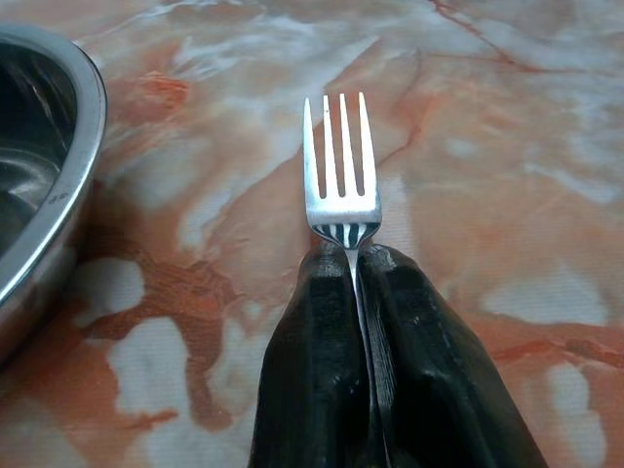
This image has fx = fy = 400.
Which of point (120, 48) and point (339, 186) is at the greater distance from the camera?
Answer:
point (120, 48)
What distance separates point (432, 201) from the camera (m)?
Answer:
0.136
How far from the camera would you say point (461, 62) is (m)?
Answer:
0.189
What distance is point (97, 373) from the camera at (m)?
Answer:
0.107
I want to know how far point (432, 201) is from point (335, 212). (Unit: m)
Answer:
0.036
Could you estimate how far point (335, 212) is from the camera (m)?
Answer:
0.127
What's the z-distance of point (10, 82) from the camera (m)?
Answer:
0.138
